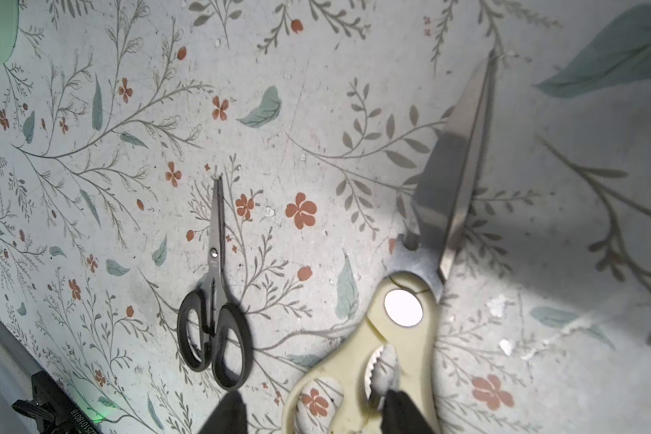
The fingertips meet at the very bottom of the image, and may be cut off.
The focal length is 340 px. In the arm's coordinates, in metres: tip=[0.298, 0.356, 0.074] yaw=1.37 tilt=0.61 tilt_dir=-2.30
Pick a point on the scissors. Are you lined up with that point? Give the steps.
Scissors: pixel (400, 320)
Going straight down, the gripper lands at: (387, 328)
Gap right in the picture: about 0.005 m
Gap up in the picture: about 0.004 m
Picture right, in the arm's axes = (cos(yaw), sin(yaw)) = (cos(1.37), sin(1.37)) = (0.199, 0.980)
Picture up, in the arm's axes = (-sin(yaw), cos(yaw)) = (-0.980, 0.199)
Move = gap right * picture right + gap up * picture up = 0.005 * (0.199, 0.980) + 0.004 * (-0.980, 0.199) = (-0.003, 0.006) m
New position = tip + move = (0.298, 0.356) + (-0.003, 0.006) = (0.295, 0.362) m
Length of the move = sqrt((-0.003)^2 + 0.006^2) = 0.007 m
Lined up (within 0.02 m)? 0.007 < 0.02, so yes
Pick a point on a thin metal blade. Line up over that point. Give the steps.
Thin metal blade: pixel (443, 191)
Going straight down, the gripper lands at: (387, 328)
Gap right in the picture: about 0.018 m
Gap up in the picture: about 0.053 m
Picture right, in the arm's axes = (cos(yaw), sin(yaw)) = (cos(1.37), sin(1.37)) = (0.199, 0.980)
Picture up, in the arm's axes = (-sin(yaw), cos(yaw)) = (-0.980, 0.199)
Move = gap right * picture right + gap up * picture up = 0.018 * (0.199, 0.980) + 0.053 * (-0.980, 0.199) = (-0.048, 0.028) m
New position = tip + move = (0.298, 0.356) + (-0.048, 0.028) = (0.250, 0.384) m
Length of the move = sqrt((-0.048)^2 + 0.028^2) = 0.056 m
Already lined up (within 0.02 m)? 0.056 >= 0.02, so no
